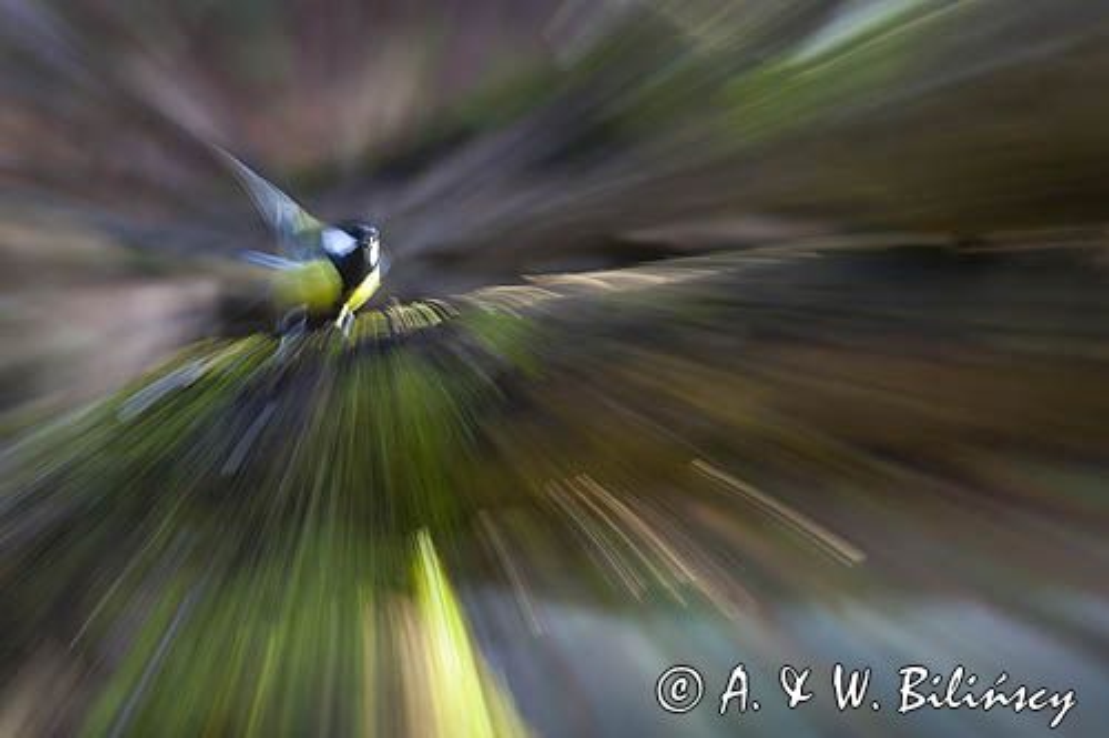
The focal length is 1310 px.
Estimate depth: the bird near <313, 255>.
62.3 cm
